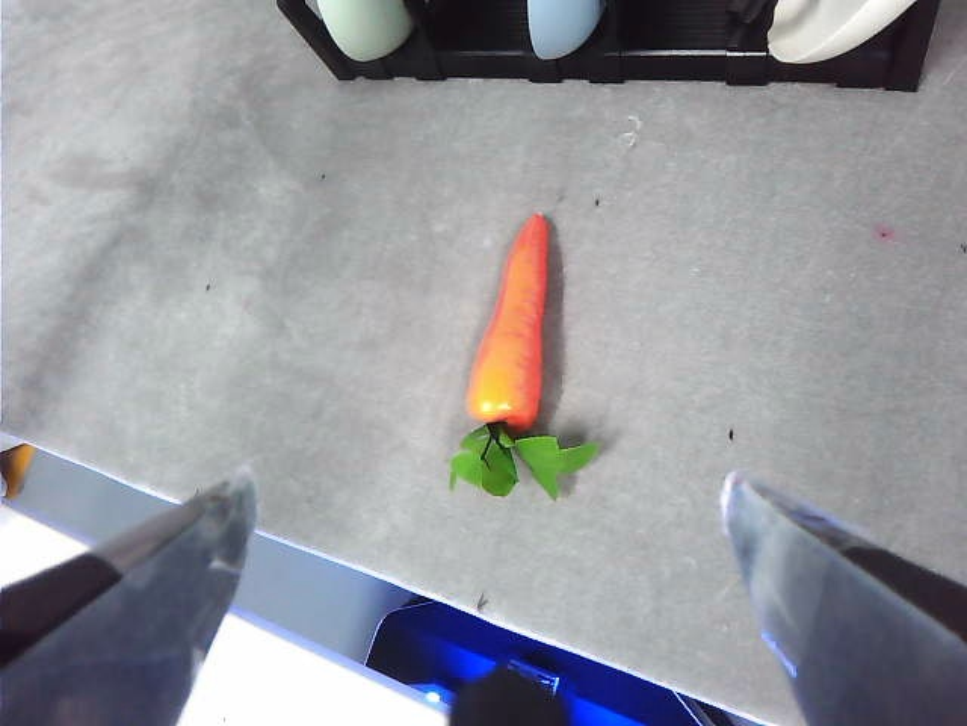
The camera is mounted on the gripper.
Is the carrot seen at <505, 378> at a distance of less than 500 millimetres from the tips of the gripper fingers? Answer yes or no.
Answer: Yes
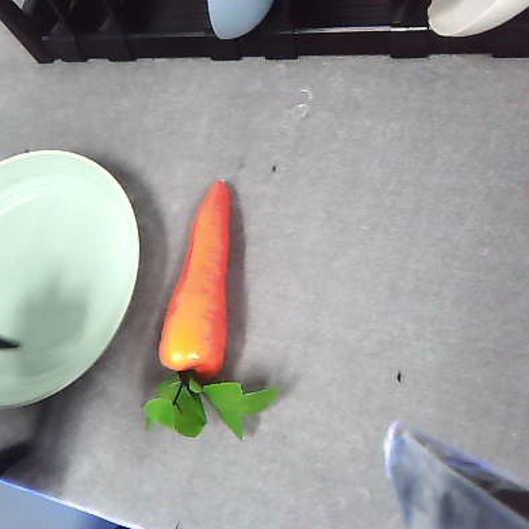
Is the green plate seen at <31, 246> at a distance of less than 590 millimetres from the tips of the gripper fingers? Answer yes or no.
Answer: Yes
